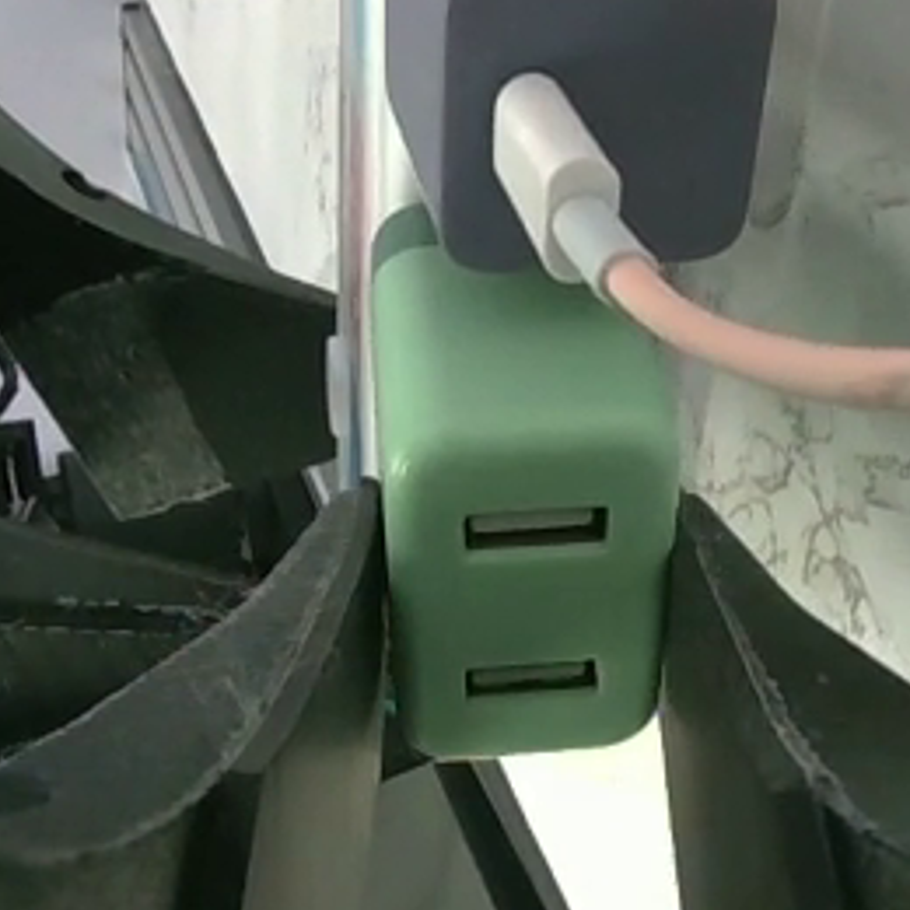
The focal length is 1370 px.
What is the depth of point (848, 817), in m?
0.07
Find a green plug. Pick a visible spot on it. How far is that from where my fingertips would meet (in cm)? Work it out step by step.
Where the fingertips would meet: pixel (529, 520), depth ≈ 14.9 cm
Green plug: pixel (526, 411), depth ≈ 11.6 cm
Forward = object depth - fingertip depth = 11.6 - 14.9 = -3.3 cm
Right of the fingertips ≈ 0.0 cm
Down from the fingertips ≈ -1.4 cm
Straight-line distance = sqrt(forward^2 + right^2 + down^2) = sqrt((-3.3)^2 + 0.0^2 + (-1.4)^2) = 3.6 cm
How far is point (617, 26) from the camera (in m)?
0.11
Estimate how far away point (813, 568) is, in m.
0.17
